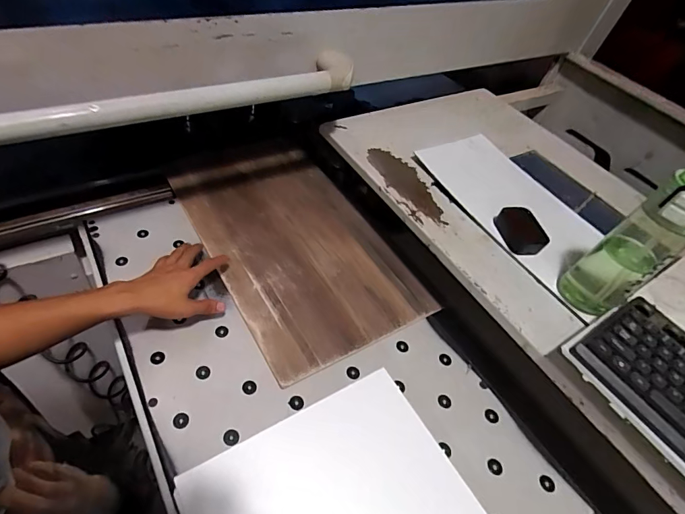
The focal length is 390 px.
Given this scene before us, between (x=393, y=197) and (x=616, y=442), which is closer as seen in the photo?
(x=616, y=442)

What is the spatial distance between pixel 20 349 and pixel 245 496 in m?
0.316

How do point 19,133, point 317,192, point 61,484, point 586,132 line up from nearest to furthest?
point 61,484 < point 19,133 < point 317,192 < point 586,132

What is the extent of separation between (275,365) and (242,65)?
1.563 ft

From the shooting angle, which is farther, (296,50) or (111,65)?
(296,50)

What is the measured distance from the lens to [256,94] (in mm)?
579

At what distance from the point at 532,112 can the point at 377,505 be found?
1023 mm

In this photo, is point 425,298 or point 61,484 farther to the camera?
point 425,298

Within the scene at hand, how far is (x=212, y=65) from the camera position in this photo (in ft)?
1.965

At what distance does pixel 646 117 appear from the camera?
39.73 inches

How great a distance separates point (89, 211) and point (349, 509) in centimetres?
68.3

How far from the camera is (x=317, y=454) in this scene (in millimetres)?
489

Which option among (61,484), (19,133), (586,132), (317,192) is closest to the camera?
(61,484)

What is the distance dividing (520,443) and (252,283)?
46.7cm

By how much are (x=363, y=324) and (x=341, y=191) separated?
1.103ft

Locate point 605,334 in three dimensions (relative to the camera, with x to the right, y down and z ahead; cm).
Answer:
(31.6, 9.5, 51.9)

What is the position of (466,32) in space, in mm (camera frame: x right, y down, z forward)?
(246, -455, 826)

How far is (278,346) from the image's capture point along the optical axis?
600mm

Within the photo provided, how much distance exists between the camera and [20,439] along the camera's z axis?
0.848 ft

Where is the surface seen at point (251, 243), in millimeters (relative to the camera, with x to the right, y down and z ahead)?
(-173, -26, 720)

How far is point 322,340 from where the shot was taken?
620mm

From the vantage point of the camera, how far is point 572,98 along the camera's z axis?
1.072m

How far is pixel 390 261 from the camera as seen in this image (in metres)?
0.761
